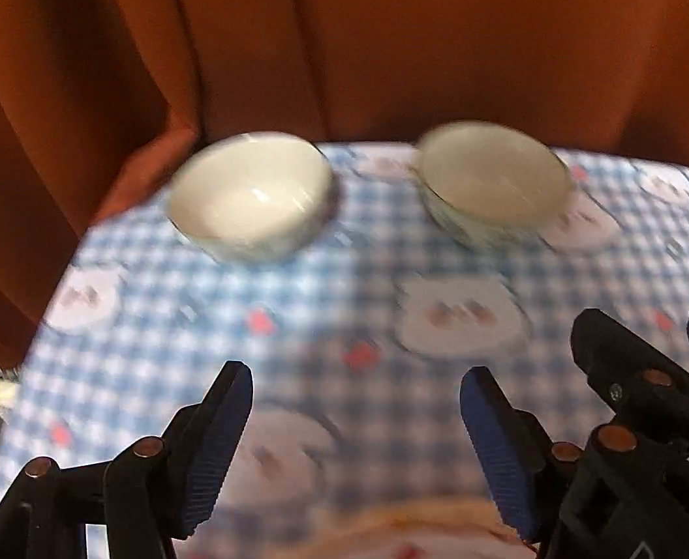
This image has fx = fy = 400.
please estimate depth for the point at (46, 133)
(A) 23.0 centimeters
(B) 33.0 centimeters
B
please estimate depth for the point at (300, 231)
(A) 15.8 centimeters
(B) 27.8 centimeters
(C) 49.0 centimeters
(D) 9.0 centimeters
B
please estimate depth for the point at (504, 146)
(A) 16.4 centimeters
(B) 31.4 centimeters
B
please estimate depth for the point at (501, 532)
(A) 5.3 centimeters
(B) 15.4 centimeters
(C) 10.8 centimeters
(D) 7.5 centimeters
B
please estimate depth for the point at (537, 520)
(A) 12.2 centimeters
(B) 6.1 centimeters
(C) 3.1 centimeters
B
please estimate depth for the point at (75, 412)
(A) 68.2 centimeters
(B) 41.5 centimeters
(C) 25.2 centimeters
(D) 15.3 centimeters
C
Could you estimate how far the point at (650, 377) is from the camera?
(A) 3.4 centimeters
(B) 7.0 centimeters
B
